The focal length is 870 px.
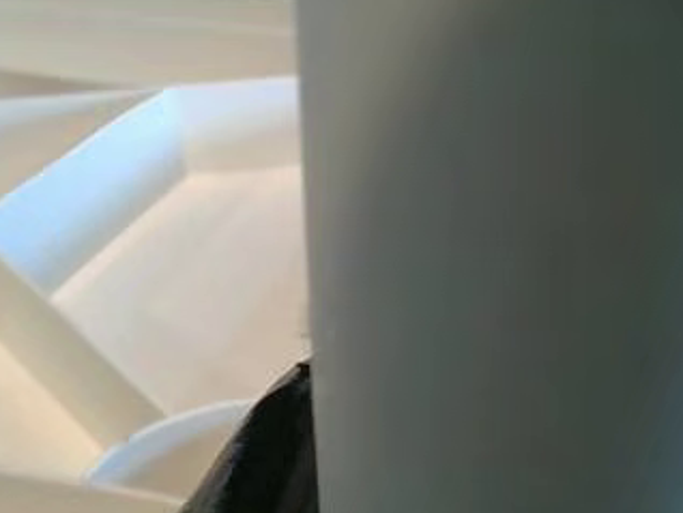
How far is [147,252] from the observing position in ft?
0.677

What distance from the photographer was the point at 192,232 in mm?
214

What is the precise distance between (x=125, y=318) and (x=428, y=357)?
0.456 ft

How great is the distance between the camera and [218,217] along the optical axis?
220 millimetres

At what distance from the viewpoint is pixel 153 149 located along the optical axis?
23.0cm

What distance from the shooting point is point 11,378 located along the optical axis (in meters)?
0.167

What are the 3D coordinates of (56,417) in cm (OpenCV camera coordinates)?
(-4.8, 2.8, 15.6)

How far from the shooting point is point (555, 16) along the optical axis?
40mm

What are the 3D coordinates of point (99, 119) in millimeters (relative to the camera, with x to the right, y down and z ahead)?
(-60, -35, 234)

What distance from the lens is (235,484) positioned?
6.7 cm

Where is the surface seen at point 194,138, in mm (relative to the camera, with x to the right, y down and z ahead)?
(-37, -31, 235)

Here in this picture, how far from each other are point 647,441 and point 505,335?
0.033 ft

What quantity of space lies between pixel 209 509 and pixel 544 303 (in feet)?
0.109

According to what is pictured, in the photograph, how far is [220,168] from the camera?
0.238m

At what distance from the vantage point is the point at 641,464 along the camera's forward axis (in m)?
0.048
